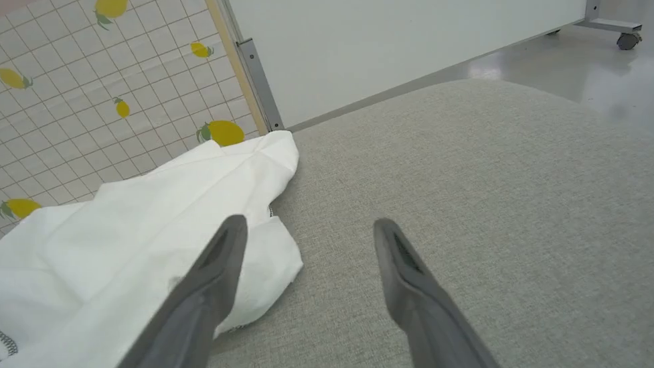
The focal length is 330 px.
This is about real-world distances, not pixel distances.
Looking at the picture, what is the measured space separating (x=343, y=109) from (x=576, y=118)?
842mm

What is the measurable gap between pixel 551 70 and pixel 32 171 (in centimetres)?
152.3

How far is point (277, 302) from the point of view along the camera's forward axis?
19.8 centimetres

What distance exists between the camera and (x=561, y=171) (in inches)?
10.05

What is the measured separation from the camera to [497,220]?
22.4 cm

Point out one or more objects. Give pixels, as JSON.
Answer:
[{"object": "garment", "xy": [137, 250]}]

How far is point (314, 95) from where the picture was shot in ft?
3.530

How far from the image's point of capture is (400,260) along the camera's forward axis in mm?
92

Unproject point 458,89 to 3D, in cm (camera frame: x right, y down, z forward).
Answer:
(15.5, -11.2, 41.1)

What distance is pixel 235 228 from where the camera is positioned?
0.098m

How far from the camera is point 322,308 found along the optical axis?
0.190 m

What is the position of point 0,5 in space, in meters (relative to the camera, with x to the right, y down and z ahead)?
(-0.664, -0.368, 0.601)

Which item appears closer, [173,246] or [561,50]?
[173,246]

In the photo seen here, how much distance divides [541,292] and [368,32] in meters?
0.986

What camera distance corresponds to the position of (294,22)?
0.951 meters

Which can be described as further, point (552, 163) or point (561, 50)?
point (561, 50)

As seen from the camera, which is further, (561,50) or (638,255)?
(561,50)

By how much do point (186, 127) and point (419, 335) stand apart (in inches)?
34.16
